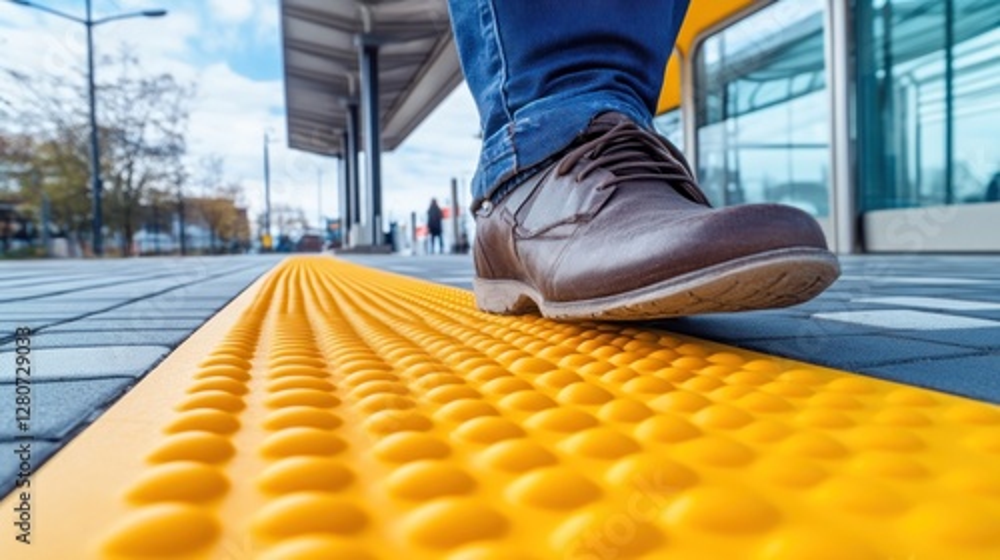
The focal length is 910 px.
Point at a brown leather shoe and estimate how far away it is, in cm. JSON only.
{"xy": [637, 239], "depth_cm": 68.7}
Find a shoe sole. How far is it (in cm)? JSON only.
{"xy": [683, 293], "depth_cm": 65.0}
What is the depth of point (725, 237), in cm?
63.2
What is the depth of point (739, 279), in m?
0.632
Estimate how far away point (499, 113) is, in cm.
91.2
